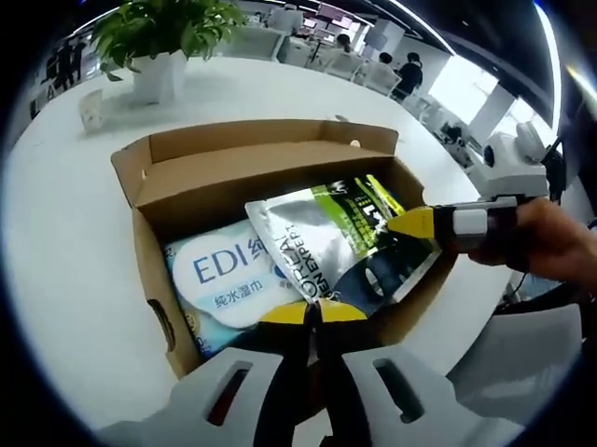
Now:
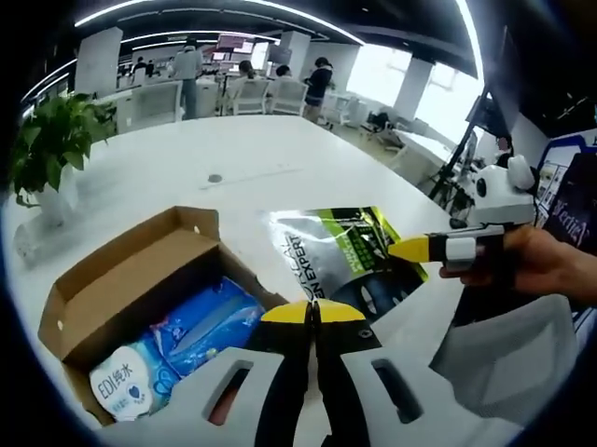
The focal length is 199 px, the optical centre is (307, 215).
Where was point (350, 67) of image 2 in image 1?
[437, 72]
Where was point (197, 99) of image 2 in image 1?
[287, 55]
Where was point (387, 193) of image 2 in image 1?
[465, 191]
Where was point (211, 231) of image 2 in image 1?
[384, 145]
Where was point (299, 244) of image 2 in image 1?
moved
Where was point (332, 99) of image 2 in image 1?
[414, 97]
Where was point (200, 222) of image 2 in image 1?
[367, 136]
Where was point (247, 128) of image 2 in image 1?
[356, 92]
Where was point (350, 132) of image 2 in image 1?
hidden
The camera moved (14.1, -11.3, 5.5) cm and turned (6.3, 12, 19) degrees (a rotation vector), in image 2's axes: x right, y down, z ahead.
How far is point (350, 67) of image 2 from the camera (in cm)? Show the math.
Same point in image 1: (437, 72)
Lens distortion: too large to triangulate
Depth ≈ 463.3 cm
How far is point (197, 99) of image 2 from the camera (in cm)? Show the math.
Same point in image 1: (287, 55)
Lens distortion: too large to triangulate
Depth ≈ 215.1 cm
